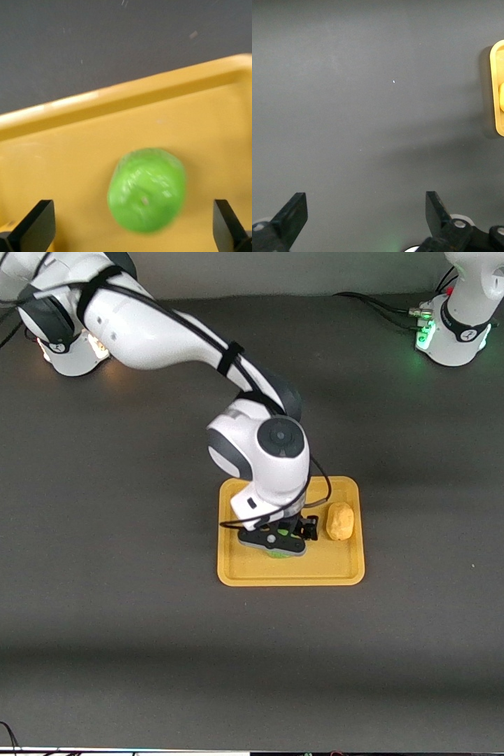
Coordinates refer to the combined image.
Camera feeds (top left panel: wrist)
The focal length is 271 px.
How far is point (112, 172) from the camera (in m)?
0.284
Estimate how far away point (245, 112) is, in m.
0.280
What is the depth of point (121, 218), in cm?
21.1
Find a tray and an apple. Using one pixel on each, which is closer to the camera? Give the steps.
Tray: pixel (249, 128), depth ≈ 27.9 cm
Apple: pixel (146, 190), depth ≈ 20.6 cm
Comparison: 20.6 < 27.9
Answer: apple
